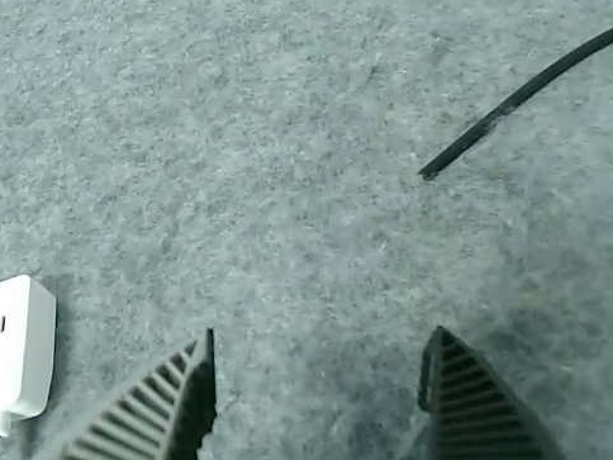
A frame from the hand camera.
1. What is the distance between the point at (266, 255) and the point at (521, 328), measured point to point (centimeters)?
About 8.0 centimeters.
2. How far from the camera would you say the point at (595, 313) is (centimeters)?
That's 16.0 centimeters.
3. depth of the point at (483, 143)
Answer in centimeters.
It's roughly 19.0 centimeters from the lens.
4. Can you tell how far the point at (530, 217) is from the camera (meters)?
0.176 meters.
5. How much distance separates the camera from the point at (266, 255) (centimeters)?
Approximately 18.8 centimeters.
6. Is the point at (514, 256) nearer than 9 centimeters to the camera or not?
no
